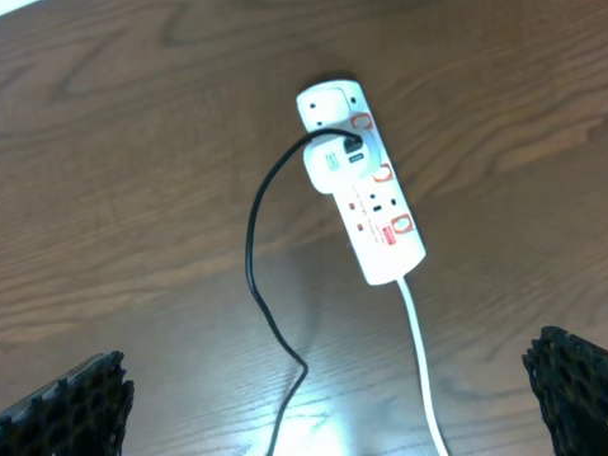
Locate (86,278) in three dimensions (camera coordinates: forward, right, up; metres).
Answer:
(0.451, -0.236, -0.055)

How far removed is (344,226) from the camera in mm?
434

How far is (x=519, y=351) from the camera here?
0.422 m

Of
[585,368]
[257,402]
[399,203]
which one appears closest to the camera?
[585,368]

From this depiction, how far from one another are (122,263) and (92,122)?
0.517 feet

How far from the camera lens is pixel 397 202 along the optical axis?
16.15 inches

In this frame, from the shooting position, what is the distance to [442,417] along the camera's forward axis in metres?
0.427

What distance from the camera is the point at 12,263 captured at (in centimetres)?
45.7

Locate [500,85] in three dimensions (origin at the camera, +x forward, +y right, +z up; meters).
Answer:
(0.425, 0.207, 0.149)

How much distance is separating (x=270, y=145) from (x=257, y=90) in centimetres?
6.1

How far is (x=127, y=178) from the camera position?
0.449 m

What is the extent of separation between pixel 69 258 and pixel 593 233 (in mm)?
558

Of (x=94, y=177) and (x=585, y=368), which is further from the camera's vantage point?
(x=94, y=177)

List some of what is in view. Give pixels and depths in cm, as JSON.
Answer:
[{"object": "socket", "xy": [363, 201], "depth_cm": 40.7}]

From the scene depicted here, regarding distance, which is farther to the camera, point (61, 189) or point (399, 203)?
point (61, 189)

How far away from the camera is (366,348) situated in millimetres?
432

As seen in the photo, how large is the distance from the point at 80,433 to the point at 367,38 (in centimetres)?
44.1

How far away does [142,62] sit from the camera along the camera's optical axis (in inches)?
17.65
